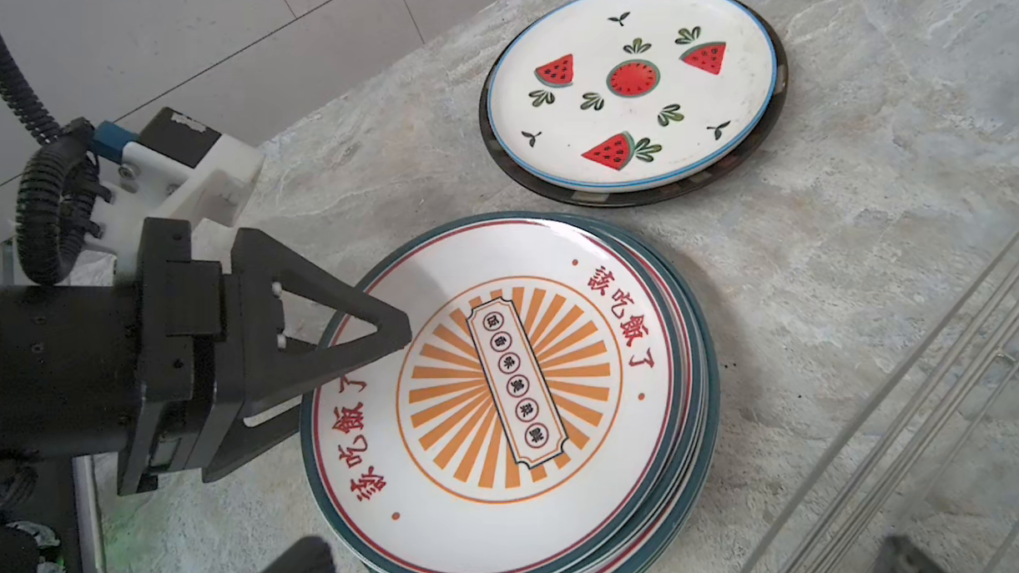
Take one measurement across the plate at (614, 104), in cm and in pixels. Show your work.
Physical size ~ 21.7 cm
Edges: (488, 146), (773, 34)
Apparent size = sqrt((773 - 488)**2 + (146 - 34)**2) = 306 px
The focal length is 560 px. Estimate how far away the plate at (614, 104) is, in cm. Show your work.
Distance = focal length * physical size / apparent size = 560 * 21.7 / 306 = 39.7 cm
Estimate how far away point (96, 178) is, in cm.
21.9
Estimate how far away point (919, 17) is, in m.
0.429
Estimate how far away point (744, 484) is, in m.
0.273
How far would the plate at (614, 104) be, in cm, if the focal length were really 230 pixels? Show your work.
Distance = focal length * physical size / apparent size = 230 * 21.7 / 306 = 16.3 cm
